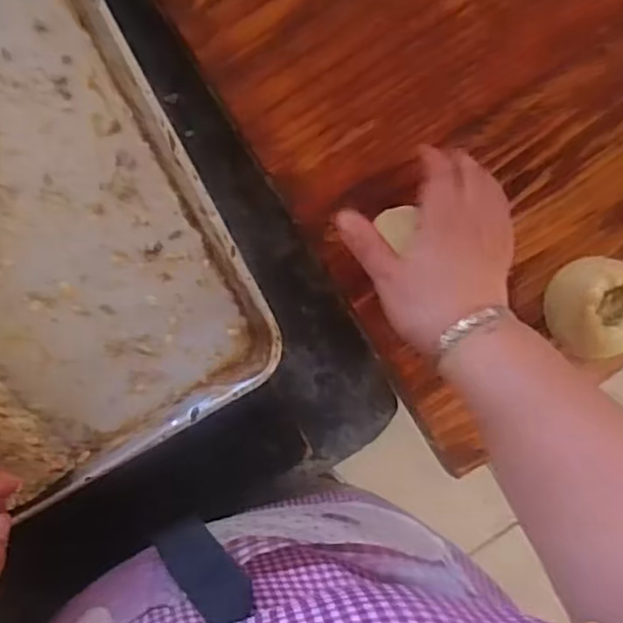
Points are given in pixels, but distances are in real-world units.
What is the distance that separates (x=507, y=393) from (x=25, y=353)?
0.367m

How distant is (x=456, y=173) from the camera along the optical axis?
481mm

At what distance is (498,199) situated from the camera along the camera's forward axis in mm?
496

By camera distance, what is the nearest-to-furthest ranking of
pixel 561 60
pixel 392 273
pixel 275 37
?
pixel 392 273, pixel 275 37, pixel 561 60

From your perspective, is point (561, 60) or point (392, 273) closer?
point (392, 273)

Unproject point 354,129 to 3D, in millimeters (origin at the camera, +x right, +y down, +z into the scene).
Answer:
(31, -138, 530)

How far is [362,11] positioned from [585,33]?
7.19 inches

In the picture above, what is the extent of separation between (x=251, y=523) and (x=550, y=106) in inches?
15.69

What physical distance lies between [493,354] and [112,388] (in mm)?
298

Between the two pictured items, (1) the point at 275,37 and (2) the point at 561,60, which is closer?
(1) the point at 275,37

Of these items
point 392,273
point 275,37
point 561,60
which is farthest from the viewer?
point 561,60

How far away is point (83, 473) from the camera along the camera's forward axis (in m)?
0.502

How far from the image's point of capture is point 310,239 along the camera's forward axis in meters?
0.540

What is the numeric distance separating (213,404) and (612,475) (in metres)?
0.276

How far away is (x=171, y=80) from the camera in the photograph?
562 millimetres

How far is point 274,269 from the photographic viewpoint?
22.80 inches

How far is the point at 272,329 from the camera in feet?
1.711

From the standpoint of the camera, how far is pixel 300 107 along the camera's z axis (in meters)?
0.519

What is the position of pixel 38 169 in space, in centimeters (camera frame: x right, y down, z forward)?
(-21.7, -11.2, 52.4)

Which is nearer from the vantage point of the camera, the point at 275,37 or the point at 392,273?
the point at 392,273

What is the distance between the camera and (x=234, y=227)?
56.6cm

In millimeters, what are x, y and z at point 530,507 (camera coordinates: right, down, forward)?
(124, 114, 398)

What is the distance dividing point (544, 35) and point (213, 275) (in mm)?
322
